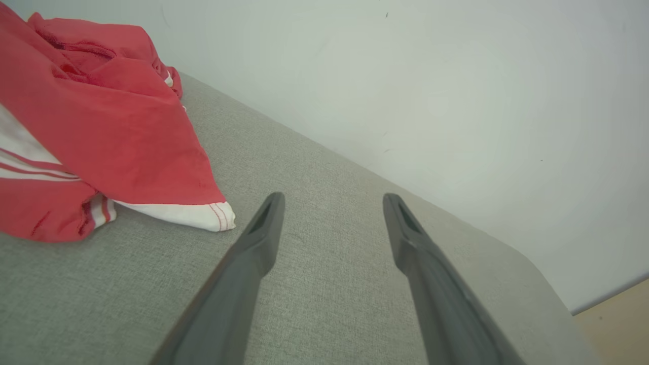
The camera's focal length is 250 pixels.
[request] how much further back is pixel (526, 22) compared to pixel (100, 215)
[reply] Pixel (526, 22) sits 12.5 in further back.
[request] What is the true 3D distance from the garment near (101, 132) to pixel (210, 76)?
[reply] Best guess: 18.4 in.
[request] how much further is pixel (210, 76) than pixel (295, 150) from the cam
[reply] Close to 6.9 in.
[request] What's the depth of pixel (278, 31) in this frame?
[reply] The depth is 19.9 in.
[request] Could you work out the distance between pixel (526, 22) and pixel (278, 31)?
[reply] approx 20.3 in
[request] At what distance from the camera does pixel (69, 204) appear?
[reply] About 5.8 in.
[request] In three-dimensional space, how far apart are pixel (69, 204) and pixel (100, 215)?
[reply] The distance is about 0.9 in.
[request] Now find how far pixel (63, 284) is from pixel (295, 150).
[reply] roughly 11.5 in
